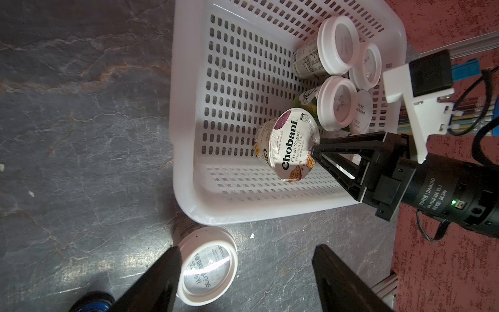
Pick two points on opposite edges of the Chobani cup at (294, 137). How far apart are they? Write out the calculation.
Actual span: about 9.1 cm
Edges: (268, 165), (313, 119)
Apparent span = sqrt((313 - 268)^2 + (165 - 119)^2) = 64 px
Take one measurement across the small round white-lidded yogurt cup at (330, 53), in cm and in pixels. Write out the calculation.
Actual span: about 6.7 cm
Edges: (312, 37), (348, 70)
Apparent span = sqrt((348 - 312)^2 + (70 - 37)^2) = 49 px
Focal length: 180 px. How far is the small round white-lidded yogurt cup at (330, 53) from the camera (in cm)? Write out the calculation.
Distance from the camera = focal length * actual span / apparent span = 180 * 6.7 / 49 = 24.6 cm
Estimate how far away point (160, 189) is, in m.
0.22
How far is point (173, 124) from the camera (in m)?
0.12
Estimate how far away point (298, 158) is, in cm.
24.7
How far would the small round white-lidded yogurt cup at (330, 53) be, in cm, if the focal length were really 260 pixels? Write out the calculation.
Distance from the camera = focal length * actual span / apparent span = 260 * 6.7 / 49 = 35.6 cm
